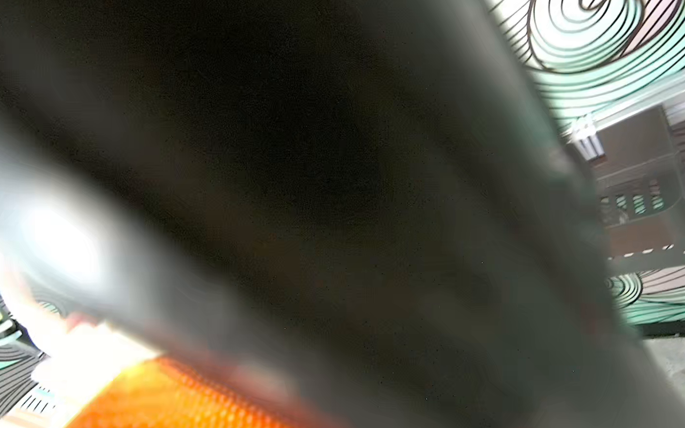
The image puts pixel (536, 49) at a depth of 0.326 m.
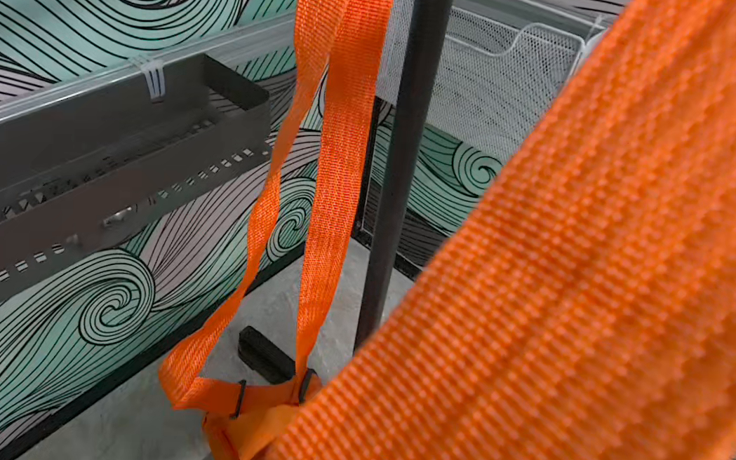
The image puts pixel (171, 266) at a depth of 0.652 m.
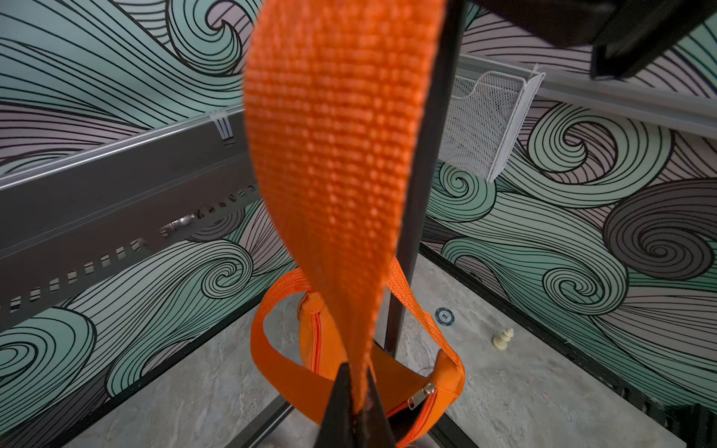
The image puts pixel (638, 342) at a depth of 0.461 m.
